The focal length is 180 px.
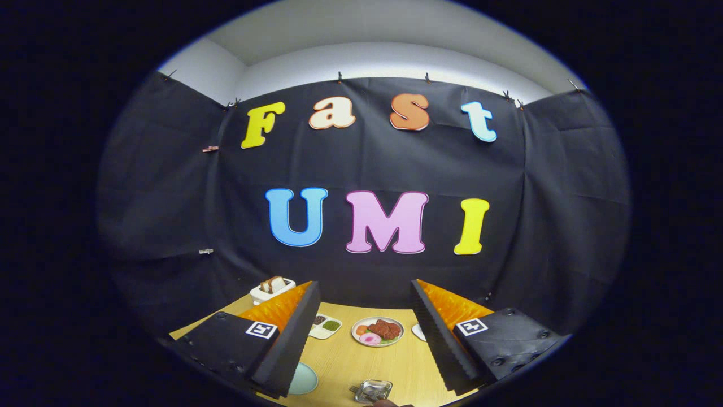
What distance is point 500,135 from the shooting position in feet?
2.126

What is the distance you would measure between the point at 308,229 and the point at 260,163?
0.453 m

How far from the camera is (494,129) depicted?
0.647 metres

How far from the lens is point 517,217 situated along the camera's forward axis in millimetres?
696

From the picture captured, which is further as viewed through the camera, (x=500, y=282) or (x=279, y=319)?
(x=500, y=282)

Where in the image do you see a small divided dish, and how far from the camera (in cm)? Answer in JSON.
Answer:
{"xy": [326, 326], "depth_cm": 60.1}

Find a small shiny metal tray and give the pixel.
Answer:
(374, 389)

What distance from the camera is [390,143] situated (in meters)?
0.711

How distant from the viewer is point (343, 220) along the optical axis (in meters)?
0.779

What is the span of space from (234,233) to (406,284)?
3.239ft

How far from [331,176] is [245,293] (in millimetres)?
1059

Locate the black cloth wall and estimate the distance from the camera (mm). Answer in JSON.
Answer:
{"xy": [367, 164], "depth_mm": 733}

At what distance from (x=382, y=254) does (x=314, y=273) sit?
0.355 metres

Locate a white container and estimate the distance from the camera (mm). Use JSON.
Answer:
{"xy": [273, 289], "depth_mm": 642}

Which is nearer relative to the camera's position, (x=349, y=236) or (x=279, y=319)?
(x=279, y=319)

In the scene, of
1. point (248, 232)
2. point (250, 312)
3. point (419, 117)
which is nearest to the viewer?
point (250, 312)

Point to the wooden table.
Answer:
[361, 362]

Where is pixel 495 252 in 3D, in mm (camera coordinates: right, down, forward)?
(643, 238, 731)

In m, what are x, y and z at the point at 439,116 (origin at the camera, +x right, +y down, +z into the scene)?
(0.327, -0.480, 0.670)

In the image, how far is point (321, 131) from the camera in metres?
0.737

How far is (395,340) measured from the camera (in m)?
0.505

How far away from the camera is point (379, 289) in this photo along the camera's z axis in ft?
2.649

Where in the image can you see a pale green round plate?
(303, 378)
